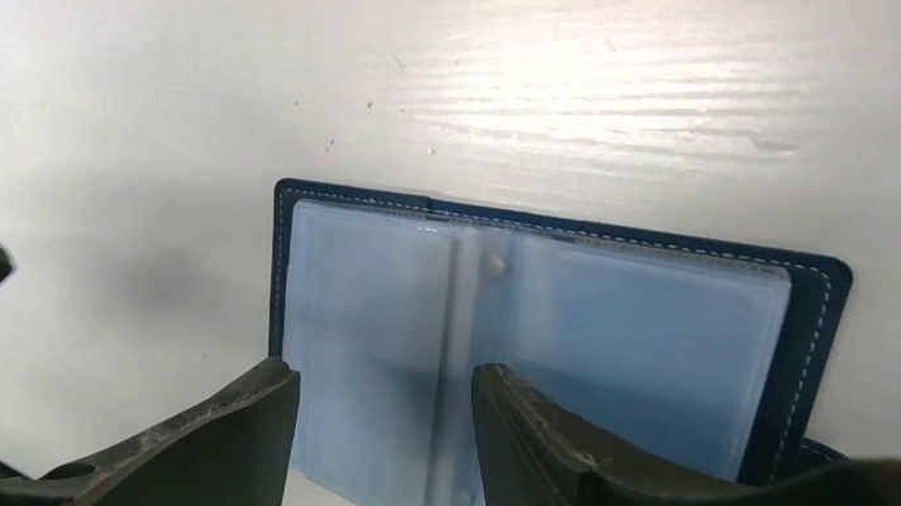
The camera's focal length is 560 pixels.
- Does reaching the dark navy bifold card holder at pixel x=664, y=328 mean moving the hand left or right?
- The side of the gripper that the dark navy bifold card holder at pixel x=664, y=328 is on is the right.
